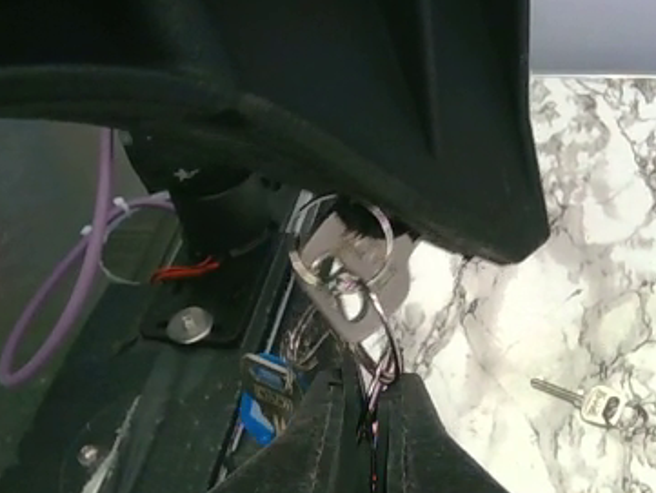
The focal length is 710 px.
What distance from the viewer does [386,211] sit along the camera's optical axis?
0.409 ft

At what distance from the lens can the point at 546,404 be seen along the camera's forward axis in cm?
39.2

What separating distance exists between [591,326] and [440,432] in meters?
0.355

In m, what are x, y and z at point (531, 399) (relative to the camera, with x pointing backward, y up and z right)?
(-0.396, -0.088, 0.117)

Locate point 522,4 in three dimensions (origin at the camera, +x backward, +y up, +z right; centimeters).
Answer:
(-12.0, 4.1, 3.3)

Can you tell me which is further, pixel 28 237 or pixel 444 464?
pixel 28 237

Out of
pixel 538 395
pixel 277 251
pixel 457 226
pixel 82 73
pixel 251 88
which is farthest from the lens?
pixel 277 251

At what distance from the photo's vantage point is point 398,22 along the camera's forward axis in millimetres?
111

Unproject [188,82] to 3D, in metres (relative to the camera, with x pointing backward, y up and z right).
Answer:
(-0.084, 0.018, -0.016)

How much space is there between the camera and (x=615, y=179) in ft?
1.710

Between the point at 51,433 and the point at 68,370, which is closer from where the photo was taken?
the point at 51,433

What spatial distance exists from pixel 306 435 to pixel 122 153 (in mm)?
576

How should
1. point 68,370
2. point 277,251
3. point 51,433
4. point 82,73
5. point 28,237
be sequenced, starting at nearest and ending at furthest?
1. point 82,73
2. point 51,433
3. point 68,370
4. point 277,251
5. point 28,237

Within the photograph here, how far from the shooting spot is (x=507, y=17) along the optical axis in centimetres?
12.3

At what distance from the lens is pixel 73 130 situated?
2.237ft

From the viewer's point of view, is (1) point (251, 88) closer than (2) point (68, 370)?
Yes

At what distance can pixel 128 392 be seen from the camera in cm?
44.9

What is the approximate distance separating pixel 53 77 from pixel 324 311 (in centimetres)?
7.3

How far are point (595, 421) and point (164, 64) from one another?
0.358 metres

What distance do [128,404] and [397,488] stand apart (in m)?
0.388

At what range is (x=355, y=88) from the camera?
110 mm

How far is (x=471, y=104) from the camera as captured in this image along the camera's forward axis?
0.413 ft
